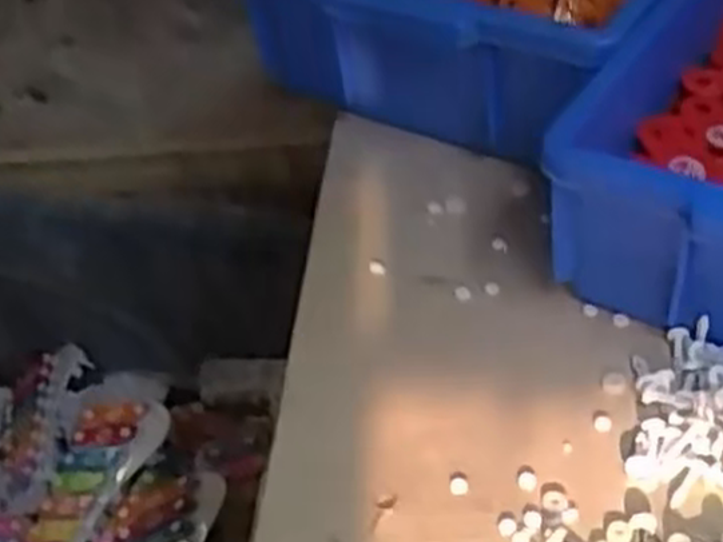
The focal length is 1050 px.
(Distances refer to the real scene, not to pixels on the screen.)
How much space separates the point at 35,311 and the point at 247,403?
23.3 cm

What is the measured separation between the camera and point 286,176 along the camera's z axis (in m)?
1.062

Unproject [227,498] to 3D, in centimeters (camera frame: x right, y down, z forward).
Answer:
(-12.4, 21.6, 99.8)

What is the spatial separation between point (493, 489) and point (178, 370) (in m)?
0.759

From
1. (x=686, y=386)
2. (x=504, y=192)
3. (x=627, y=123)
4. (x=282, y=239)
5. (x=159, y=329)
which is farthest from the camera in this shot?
(x=159, y=329)

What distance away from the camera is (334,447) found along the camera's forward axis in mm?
475

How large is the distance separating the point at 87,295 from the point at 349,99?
532 mm

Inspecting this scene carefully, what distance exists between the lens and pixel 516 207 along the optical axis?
0.573 meters

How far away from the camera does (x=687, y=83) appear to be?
549mm

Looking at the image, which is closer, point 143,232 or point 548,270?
point 548,270

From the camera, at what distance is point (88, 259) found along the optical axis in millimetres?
1040

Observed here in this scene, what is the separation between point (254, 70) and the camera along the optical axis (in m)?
1.215

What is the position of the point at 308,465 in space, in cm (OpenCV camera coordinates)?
(-2.3, 8.7, 46.9)

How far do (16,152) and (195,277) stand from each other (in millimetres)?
286

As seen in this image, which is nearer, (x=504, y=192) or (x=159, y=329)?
(x=504, y=192)

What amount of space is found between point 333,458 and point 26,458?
697 mm

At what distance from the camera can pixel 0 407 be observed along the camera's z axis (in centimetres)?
118.2

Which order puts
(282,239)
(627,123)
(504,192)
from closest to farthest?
(627,123)
(504,192)
(282,239)

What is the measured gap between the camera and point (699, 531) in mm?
421

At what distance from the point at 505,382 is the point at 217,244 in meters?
0.542

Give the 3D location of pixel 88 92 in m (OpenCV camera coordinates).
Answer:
(-0.293, -0.191, 1.240)

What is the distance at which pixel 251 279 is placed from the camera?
3.236ft

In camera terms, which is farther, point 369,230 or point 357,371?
point 369,230
